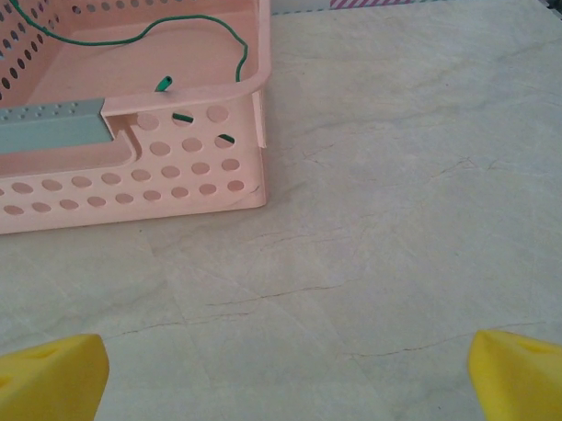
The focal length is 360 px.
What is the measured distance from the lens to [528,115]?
0.243m

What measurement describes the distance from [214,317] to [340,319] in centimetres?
5.8

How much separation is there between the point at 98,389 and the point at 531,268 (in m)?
0.185

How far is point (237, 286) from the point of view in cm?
17.6

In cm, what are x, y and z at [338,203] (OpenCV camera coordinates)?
(3.3, -0.4, 20.5)

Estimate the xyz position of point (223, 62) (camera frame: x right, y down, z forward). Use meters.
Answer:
(-0.049, -0.125, 0.307)

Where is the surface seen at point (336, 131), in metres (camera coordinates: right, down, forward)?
(0.037, -0.053, 0.246)

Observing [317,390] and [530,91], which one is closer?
[317,390]

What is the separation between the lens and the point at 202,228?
201 mm

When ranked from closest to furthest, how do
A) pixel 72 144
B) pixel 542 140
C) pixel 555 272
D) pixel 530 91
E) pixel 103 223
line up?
pixel 72 144
pixel 555 272
pixel 103 223
pixel 542 140
pixel 530 91

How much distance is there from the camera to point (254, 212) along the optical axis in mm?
205

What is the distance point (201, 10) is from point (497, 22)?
0.927ft

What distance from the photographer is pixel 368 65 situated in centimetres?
29.7

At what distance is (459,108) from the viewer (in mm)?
253

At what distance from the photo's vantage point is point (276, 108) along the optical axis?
268 mm

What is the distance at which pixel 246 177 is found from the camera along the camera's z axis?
0.597ft

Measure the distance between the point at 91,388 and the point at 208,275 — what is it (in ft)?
0.311

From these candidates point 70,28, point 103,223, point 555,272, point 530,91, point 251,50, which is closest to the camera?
point 555,272

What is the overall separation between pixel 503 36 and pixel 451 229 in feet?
0.750

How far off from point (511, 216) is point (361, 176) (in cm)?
8.2

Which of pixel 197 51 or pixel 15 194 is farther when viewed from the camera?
pixel 197 51

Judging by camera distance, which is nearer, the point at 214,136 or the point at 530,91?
the point at 214,136

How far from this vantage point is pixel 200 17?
35.1cm
